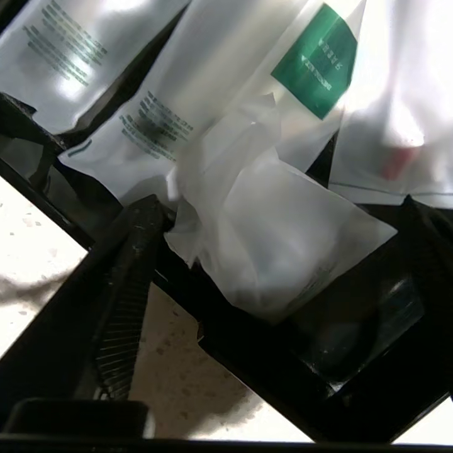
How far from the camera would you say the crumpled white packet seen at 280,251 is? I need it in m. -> 0.133 metres
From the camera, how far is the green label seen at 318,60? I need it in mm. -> 140 millimetres
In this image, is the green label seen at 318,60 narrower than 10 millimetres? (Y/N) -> N
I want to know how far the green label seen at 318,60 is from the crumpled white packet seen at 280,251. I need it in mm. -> 67 millimetres
